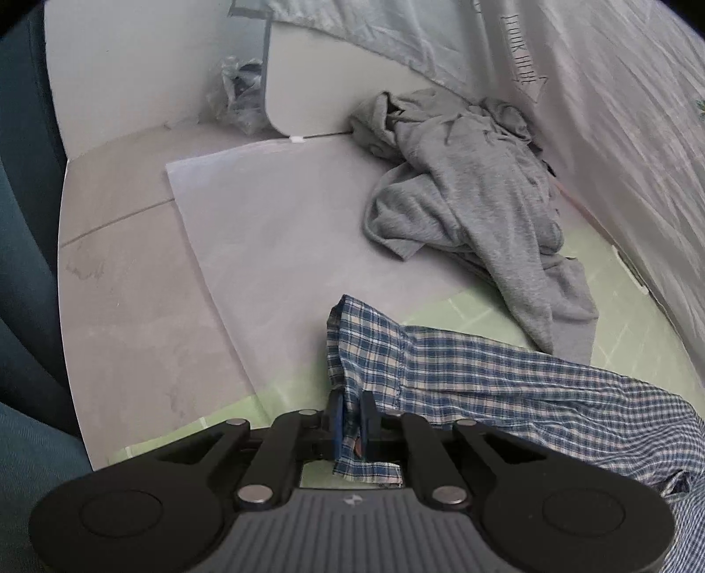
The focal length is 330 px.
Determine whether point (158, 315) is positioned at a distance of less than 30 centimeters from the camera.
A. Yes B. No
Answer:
A.
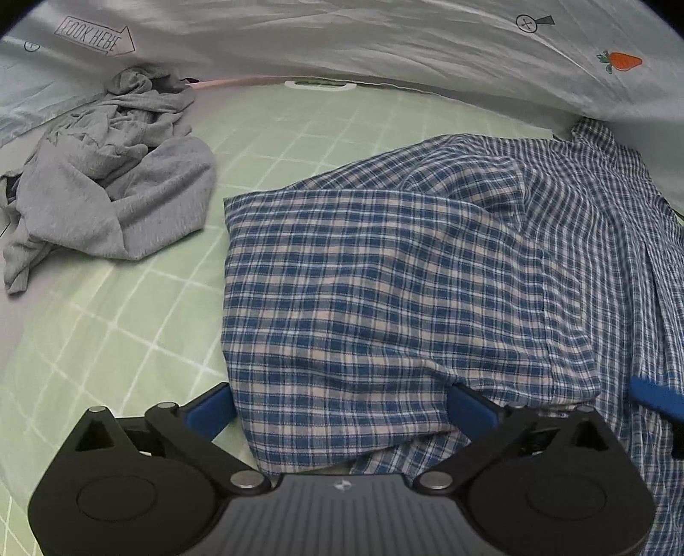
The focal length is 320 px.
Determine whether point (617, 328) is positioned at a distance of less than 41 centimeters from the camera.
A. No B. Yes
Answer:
B.
